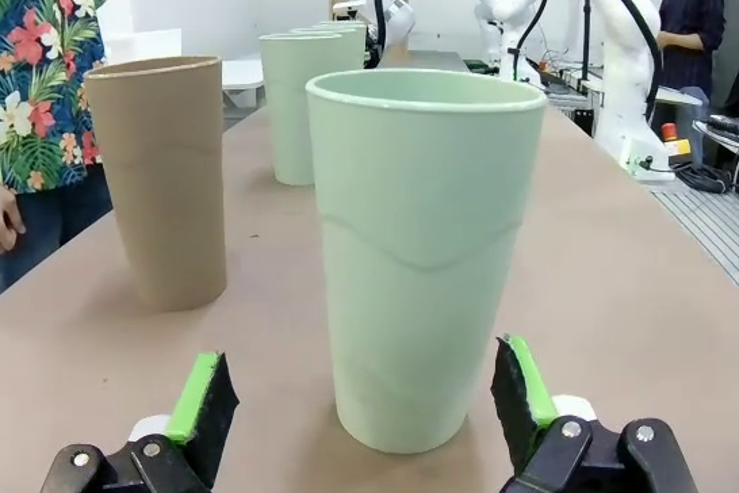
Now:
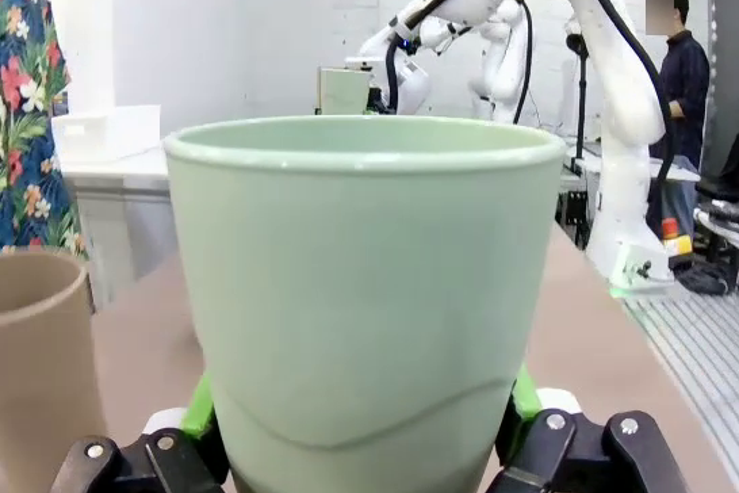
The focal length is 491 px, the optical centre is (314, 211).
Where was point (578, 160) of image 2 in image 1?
[584, 81]
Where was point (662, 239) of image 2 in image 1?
[662, 139]
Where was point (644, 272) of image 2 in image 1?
[647, 165]
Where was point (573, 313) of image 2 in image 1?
[581, 168]
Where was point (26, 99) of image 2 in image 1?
[78, 6]
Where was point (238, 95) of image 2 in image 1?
[250, 25]
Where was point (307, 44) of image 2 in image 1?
out of view
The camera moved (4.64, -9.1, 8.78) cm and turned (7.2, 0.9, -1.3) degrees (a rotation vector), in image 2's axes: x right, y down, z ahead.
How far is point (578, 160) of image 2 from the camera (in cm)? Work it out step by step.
In image 1: (584, 81)
Lens distortion: too large to triangulate
Depth ≈ 206.3 cm
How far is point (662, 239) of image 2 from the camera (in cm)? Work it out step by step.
In image 1: (662, 139)
Lens distortion: too large to triangulate
Depth ≈ 92.1 cm
